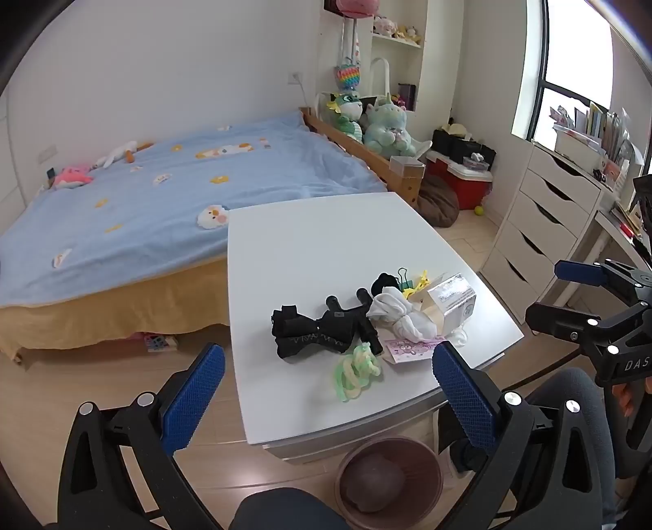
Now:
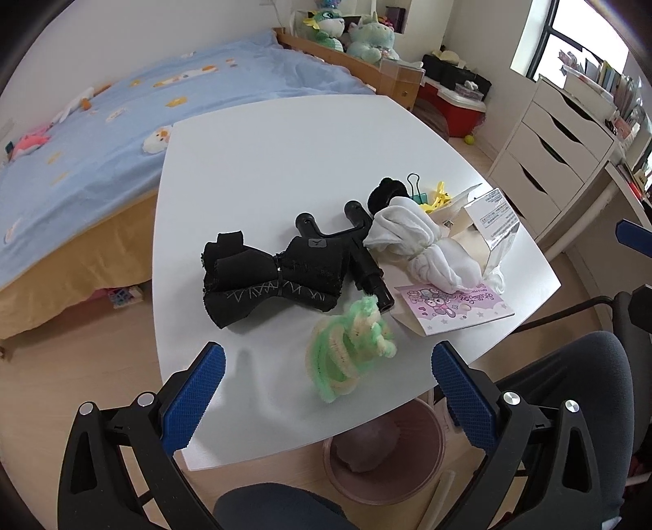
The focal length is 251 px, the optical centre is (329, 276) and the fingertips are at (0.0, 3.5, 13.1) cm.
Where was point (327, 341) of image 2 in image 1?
[342, 366]
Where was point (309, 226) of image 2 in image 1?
[334, 304]
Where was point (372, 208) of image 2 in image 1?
[374, 292]
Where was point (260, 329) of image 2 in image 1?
[304, 361]
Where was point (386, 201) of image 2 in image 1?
[381, 289]
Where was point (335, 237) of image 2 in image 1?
[350, 311]
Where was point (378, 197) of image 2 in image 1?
[378, 285]
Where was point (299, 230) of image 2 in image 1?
[328, 306]
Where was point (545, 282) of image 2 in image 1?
[505, 335]
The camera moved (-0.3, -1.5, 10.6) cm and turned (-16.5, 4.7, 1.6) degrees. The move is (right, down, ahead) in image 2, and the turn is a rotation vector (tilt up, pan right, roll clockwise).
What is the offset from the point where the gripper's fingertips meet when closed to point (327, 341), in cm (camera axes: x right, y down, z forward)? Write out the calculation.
Match in image 1: (342, 366)
Lens distortion: too large to triangulate
Depth by eye ≈ 11.2 cm
Right of the camera = (x − centre x) × depth / focal length = (327 − 329) × 11.2 / 251 = -0.1 cm
Down from the camera = (y − centre y) × depth / focal length = (341 − 276) × 11.2 / 251 = 2.9 cm
From the fingertips = (right, down, depth) − fingertips = (-0.1, 2.9, 11.2) − (0.0, 3.5, 13.1) = (-0.1, -0.6, -1.9) cm
Between the fingers? yes
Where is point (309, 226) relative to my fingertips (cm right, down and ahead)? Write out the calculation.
Match in image 1: (334, 304)
Lens distortion: small
Without the rotation = (334, 304) rotated by (16.5, -4.7, -1.6) degrees = (313, 231)
Disparity in y = 231 − 226 = 5 px, too small to triangulate
Depth by eye ≈ 16.2 cm
Right of the camera = (x − centre x) × depth / focal length = (309 − 329) × 16.2 / 251 = -1.3 cm
Down from the camera = (y − centre y) × depth / focal length = (226 − 276) × 16.2 / 251 = -3.2 cm
From the fingertips = (right, down, depth) − fingertips = (-1.3, -3.2, 16.2) − (0.0, 3.5, 13.1) = (-1.3, -6.7, 3.1) cm
Between the fingers? no
